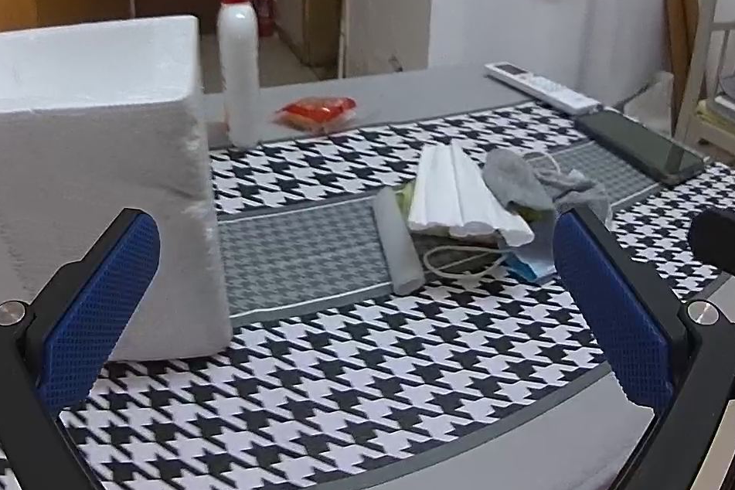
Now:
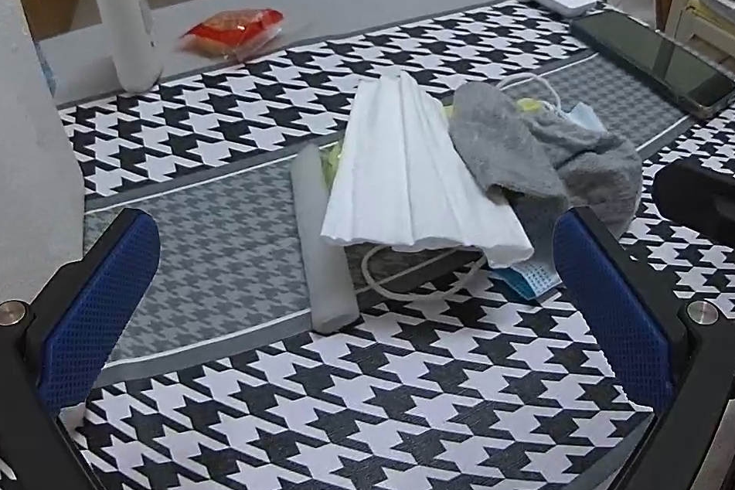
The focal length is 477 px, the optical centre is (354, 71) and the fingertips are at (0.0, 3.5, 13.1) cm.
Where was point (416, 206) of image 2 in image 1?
[464, 208]
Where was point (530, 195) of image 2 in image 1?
[533, 209]
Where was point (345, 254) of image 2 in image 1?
[414, 248]
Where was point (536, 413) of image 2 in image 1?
[539, 344]
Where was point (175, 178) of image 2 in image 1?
[285, 206]
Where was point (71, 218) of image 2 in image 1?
[215, 220]
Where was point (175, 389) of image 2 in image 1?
[298, 326]
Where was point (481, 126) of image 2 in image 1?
[504, 173]
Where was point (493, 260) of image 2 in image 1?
[509, 247]
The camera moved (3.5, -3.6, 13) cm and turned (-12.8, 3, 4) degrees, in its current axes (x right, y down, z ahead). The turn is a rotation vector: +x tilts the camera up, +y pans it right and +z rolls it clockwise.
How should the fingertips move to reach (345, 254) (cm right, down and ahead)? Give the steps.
In image 1: (414, 248)
Lens distortion: small
With the camera's turn undone = (414, 248) rotated by (12.8, -3, -4) degrees = (394, 130)
Disparity in y = 130 − 254 = -124 px
Pixels from centre = 130 − 71 = 59 px
Depth = (focal length × move down − pixels from centre × move ahead) / disparity = (477 × (-3.6) − 59 × 13) / (-124) = (-1717.2 − 767) / (-124) = -2484.2 / (-124) = 20.0 cm
Right of the camera ≈ -0.4 cm
Down from the camera ≈ 8.1 cm
From the fingertips = (right, down, depth) − fingertips = (-0.4, 8.1, 20.0) − (0.0, 3.5, 13.1) = (-0.4, 4.6, 6.9) cm
Between the fingers? no
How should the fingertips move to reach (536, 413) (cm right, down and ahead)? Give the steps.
In image 1: (539, 344)
Lens distortion: too large to triangulate
Estimated depth ≈ 14.3 cm
Right of the camera ≈ 7.2 cm
Down from the camera ≈ 13.6 cm
From the fingertips = (right, down, depth) − fingertips = (7.2, 13.6, 14.3) − (0.0, 3.5, 13.1) = (7.2, 10.1, 1.2) cm
Between the fingers? no
